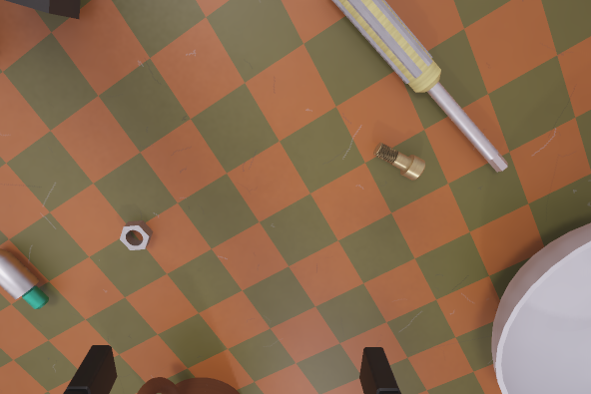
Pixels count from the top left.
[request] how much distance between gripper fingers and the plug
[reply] Around 0.19 m.
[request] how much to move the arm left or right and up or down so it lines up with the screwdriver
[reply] Right 0.08 m and up 0.09 m.
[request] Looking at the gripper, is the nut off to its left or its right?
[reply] Left.
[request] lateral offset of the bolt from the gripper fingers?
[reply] Right 0.08 m.
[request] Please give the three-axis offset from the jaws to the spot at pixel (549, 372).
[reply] Right 0.20 m, down 0.10 m and forward 0.10 m.
